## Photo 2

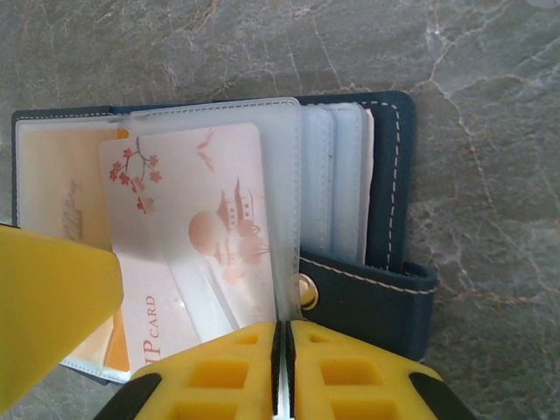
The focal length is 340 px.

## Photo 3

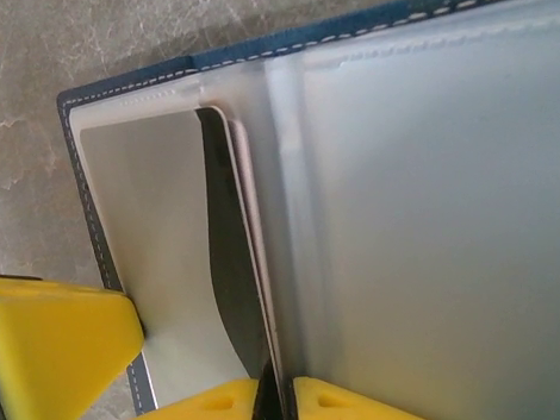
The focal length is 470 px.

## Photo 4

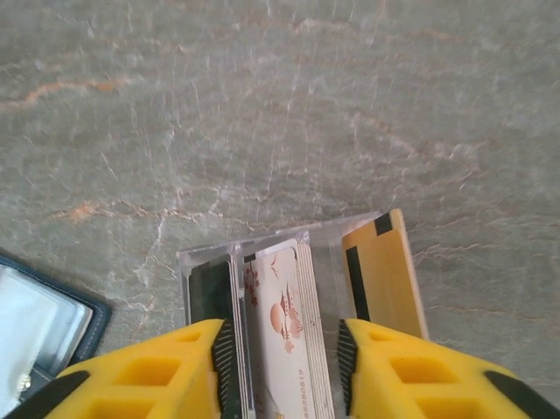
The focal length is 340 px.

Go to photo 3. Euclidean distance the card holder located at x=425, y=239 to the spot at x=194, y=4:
6.6 centimeters
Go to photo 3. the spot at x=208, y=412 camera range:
7.3 centimeters
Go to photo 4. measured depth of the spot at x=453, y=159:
20.9 centimeters
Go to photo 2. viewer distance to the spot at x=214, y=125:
9.8 centimeters
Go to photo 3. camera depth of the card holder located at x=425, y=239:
6.8 centimeters
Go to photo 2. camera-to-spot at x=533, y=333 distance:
7.7 centimeters
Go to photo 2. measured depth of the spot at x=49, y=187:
13.3 centimeters
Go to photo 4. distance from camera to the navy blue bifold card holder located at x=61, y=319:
20.5 centimeters
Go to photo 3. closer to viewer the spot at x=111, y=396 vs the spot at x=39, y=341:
the spot at x=39, y=341
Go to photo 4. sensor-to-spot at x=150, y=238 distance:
22.3 centimeters
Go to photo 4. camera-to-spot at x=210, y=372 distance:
7.3 centimeters
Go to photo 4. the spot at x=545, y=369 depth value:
17.4 centimeters
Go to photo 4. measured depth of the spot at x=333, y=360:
18.5 centimeters
